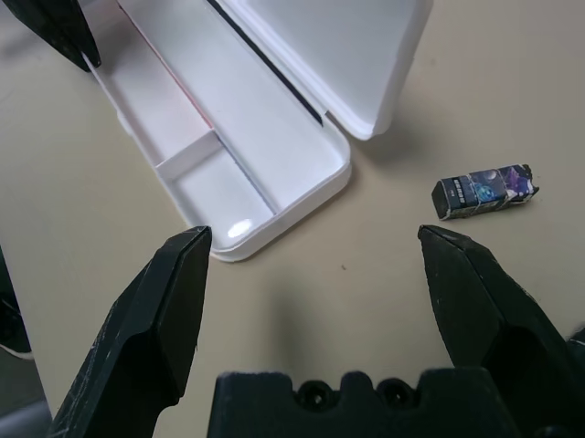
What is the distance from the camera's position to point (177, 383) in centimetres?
8.4

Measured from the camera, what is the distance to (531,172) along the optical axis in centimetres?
16.3

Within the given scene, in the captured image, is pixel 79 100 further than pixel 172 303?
Yes

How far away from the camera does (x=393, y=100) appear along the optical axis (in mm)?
139

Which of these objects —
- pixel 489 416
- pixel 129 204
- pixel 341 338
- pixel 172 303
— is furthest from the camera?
pixel 129 204

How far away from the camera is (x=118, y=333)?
0.072 meters

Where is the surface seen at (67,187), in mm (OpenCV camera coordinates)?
(-125, -18, 203)

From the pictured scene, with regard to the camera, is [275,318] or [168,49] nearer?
[275,318]

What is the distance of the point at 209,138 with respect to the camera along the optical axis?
0.192m

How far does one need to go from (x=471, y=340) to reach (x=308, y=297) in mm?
86

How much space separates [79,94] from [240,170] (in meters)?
0.128

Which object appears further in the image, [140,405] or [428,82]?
[428,82]

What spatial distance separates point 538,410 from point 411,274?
9.4 centimetres

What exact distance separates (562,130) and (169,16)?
9.53 inches

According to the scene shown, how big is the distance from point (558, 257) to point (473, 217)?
0.038 meters

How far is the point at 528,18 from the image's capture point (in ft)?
0.678

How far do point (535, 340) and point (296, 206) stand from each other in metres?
0.111

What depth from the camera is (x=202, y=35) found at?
8.86 inches

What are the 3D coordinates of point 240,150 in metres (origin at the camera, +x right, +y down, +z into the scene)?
(-0.024, -0.036, 0.191)

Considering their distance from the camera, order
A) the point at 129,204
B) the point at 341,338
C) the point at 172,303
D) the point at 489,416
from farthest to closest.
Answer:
the point at 129,204 > the point at 341,338 > the point at 172,303 > the point at 489,416

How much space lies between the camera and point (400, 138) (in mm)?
190

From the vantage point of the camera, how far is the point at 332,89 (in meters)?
0.170

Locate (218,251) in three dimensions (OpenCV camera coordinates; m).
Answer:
(-0.032, 0.015, 0.167)
